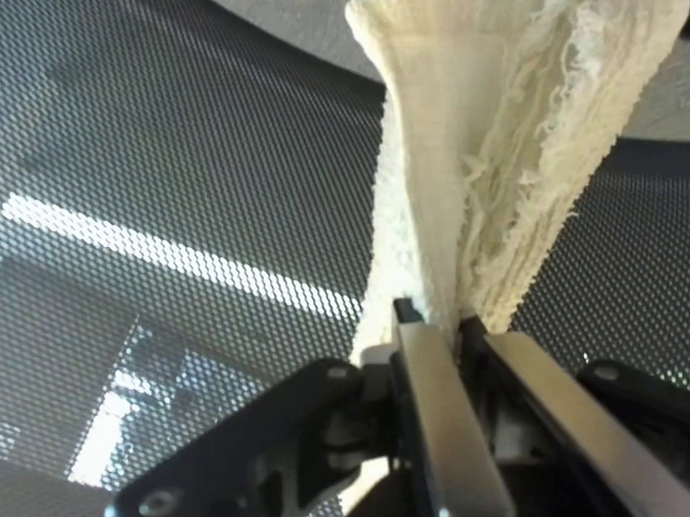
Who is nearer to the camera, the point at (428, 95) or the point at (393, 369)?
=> The point at (393, 369).
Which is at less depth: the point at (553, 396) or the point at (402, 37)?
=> The point at (553, 396).
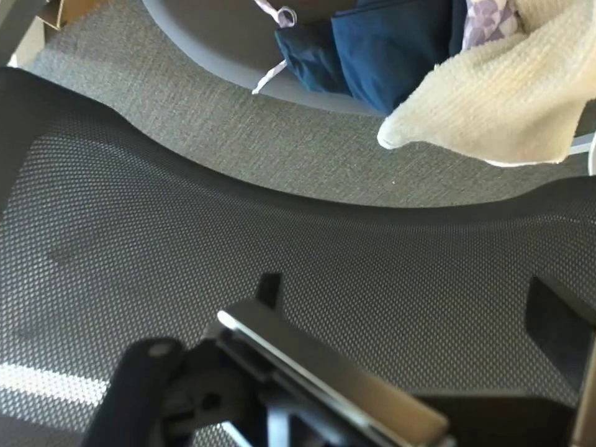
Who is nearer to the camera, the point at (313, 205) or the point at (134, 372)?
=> The point at (134, 372).
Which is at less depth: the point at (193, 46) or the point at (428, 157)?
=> The point at (193, 46).
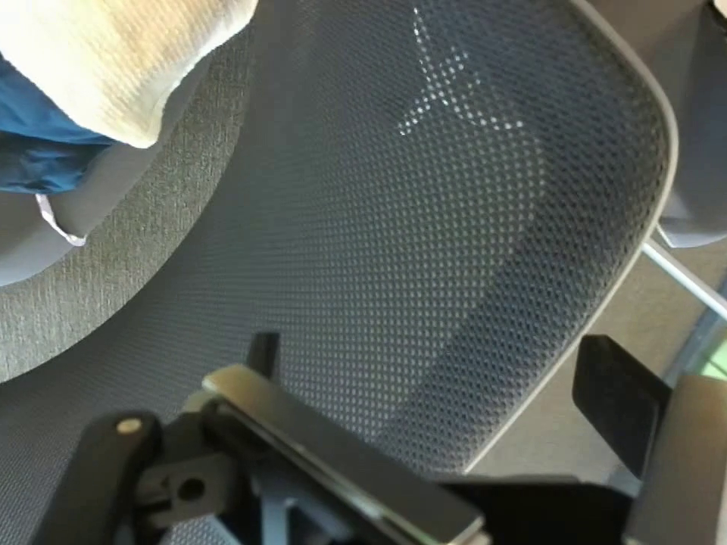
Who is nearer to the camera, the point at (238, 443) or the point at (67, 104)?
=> The point at (238, 443).
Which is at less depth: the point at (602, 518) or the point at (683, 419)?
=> The point at (602, 518).
